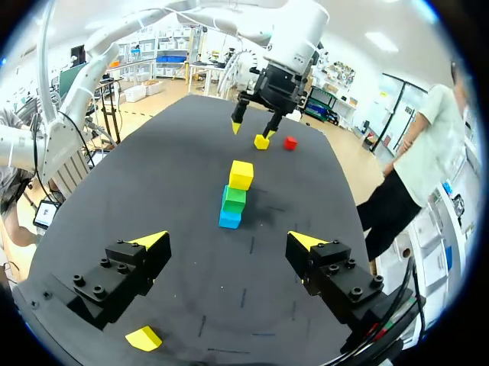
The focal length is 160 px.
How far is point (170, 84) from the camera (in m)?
3.333
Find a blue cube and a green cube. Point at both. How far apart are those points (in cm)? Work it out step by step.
Blue cube: at (230, 220), depth ≈ 24.5 cm
Green cube: at (233, 197), depth ≈ 23.3 cm
Offset in the image plane ≈ 3.8 cm
Depth offset = 24.5 − 23.3 = 1.2 cm
Distance = √(offset in the image plane² + depth offset²) = √(3.8² + 1.2²) = 4.0 cm
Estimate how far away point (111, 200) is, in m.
0.241
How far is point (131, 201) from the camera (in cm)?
25.2
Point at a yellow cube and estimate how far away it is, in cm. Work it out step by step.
Pixel: (241, 171)
Opposite edges: (239, 188), (244, 162)
Span in pixels = √((244 − 239)² + (188 − 162)²) = 26 px
Physical span ≈ 4.0 cm
Distance from the camera = focal length × physical span ÷ span in pixels = 160 × 4.0 ÷ 26 = 24.6 cm
